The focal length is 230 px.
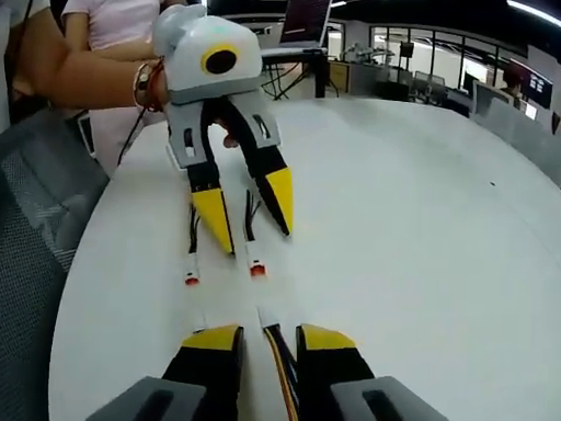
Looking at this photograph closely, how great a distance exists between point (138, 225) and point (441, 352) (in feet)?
0.924

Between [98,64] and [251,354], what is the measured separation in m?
0.362

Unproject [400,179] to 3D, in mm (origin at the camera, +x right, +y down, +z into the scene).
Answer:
(151, -41, 263)

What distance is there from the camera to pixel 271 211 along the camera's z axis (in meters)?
0.192

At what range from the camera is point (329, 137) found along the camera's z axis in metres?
0.363

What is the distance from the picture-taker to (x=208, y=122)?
194 millimetres

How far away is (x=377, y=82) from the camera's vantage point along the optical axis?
3.844 metres

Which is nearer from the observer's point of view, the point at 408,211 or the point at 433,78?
the point at 408,211

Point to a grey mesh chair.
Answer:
[4, 286]

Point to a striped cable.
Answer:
[282, 371]

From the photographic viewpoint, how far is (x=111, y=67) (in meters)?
0.191

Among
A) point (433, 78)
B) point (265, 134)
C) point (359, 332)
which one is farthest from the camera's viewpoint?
point (433, 78)

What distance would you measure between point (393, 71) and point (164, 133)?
5.040 meters

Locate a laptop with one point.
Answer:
(308, 11)

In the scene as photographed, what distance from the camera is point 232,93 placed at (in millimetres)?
180

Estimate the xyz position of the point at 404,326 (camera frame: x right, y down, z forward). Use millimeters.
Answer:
(83, 74, 123)

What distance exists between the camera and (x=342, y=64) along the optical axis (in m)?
3.626

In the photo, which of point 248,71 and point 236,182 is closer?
point 248,71

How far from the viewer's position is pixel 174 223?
0.206 m

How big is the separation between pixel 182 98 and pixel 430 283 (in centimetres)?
24.3
